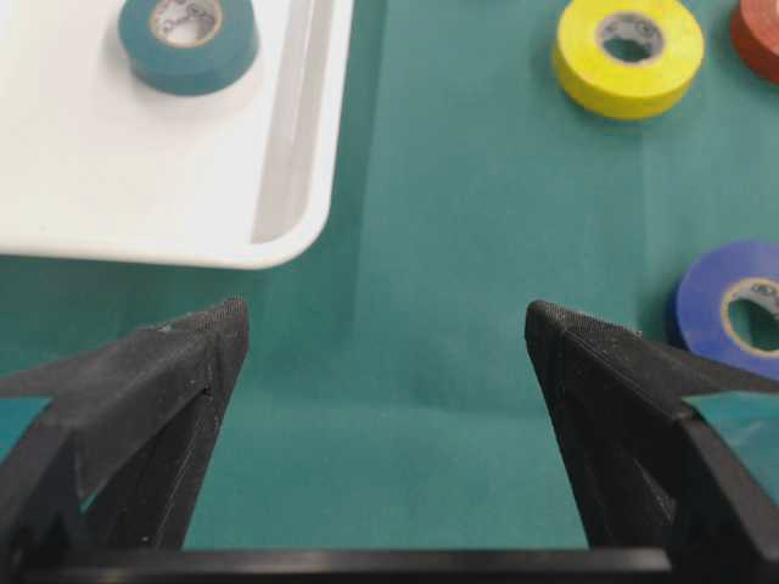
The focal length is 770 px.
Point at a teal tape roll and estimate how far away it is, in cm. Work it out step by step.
Pixel: (190, 48)
Edge pixels: (124, 47), (258, 47)
Size in the image = 258 - 124 = 134 px
Actual size ~ 6.8 cm
Distance = focal length * actual size / size in the image = 770 * 6.8 / 134 = 39.1 cm
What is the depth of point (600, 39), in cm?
40.2
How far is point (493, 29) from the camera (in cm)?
42.3
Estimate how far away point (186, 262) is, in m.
0.328
